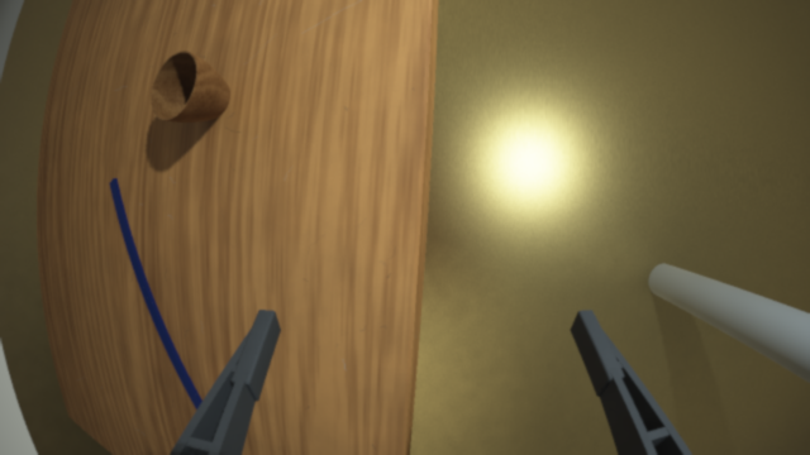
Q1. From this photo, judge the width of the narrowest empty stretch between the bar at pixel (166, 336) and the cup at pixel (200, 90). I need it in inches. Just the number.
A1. 5

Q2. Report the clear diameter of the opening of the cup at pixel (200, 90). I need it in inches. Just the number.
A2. 2

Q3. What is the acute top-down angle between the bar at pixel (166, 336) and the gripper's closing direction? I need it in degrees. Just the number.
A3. 62

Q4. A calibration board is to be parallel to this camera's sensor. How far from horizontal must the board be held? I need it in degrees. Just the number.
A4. 13

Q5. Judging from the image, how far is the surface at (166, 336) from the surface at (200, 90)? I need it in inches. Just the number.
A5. 8

